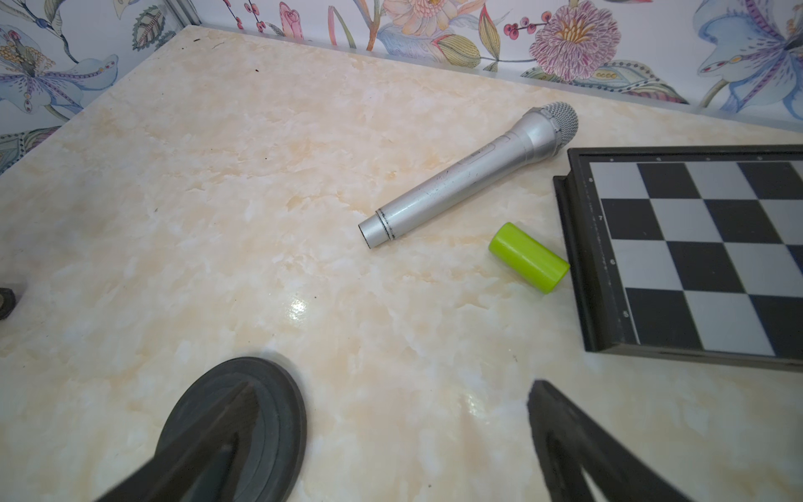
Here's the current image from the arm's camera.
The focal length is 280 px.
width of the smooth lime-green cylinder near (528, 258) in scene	2.9 cm.
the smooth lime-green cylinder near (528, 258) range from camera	23.5 cm.
